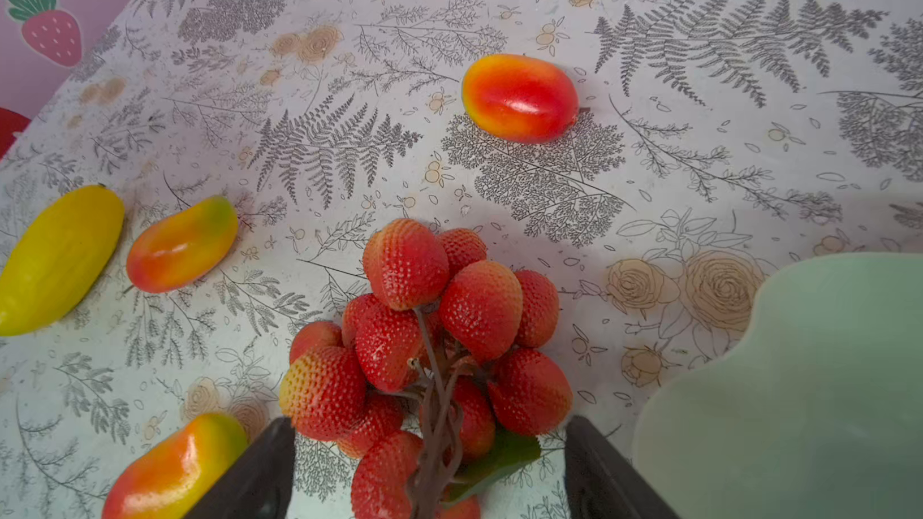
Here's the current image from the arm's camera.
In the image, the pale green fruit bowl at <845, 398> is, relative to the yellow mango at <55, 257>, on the right.
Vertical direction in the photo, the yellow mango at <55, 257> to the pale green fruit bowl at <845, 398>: down.
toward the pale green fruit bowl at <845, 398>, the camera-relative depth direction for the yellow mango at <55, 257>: closer
